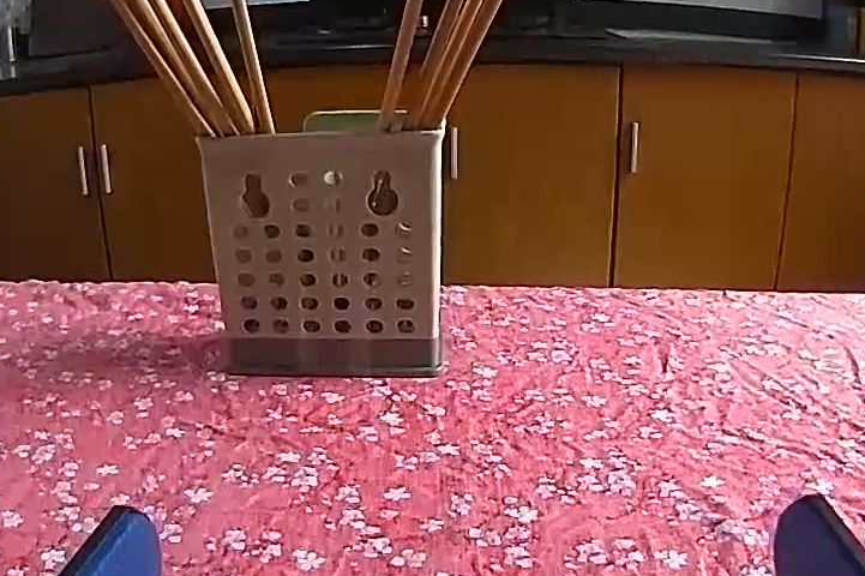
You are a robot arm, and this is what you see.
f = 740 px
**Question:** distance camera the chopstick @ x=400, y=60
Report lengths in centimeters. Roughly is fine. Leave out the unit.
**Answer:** 35

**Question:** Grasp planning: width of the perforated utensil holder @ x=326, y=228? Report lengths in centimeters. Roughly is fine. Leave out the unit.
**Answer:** 13

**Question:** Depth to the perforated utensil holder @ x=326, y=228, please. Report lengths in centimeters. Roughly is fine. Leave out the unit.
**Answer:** 40

